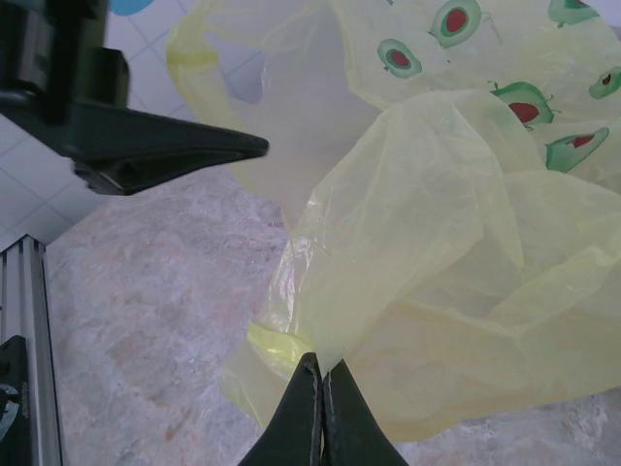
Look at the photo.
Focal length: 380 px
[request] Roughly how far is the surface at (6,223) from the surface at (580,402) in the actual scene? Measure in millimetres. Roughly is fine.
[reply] 736 mm
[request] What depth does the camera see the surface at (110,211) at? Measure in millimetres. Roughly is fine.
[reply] 559 mm
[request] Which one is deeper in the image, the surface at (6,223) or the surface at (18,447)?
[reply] the surface at (6,223)
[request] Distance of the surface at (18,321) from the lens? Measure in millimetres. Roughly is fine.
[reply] 471 mm
